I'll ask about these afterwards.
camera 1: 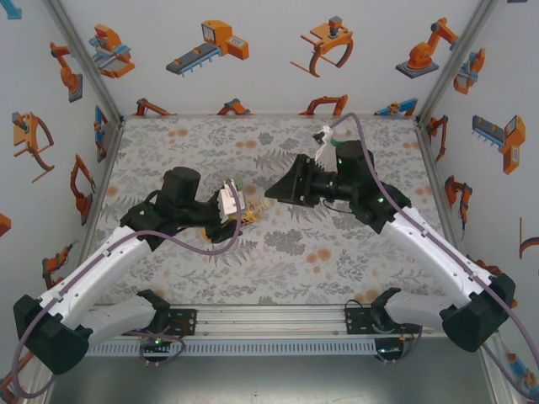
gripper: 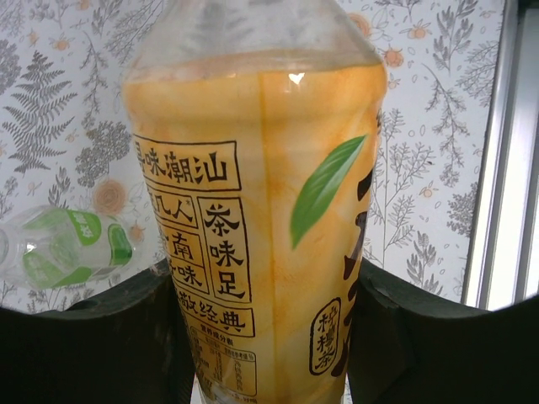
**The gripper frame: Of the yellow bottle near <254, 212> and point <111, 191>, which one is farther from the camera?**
point <111, 191>

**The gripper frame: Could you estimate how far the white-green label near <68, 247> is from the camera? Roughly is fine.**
Around 259 millimetres.

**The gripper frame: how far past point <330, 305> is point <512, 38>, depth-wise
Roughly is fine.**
Roughly 252 millimetres.

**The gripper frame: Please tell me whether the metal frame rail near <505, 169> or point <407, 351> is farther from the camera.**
Looks like the metal frame rail near <505, 169>.

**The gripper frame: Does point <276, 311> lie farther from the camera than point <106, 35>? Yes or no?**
No

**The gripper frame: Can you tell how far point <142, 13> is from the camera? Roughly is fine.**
Depth: 399 millimetres.

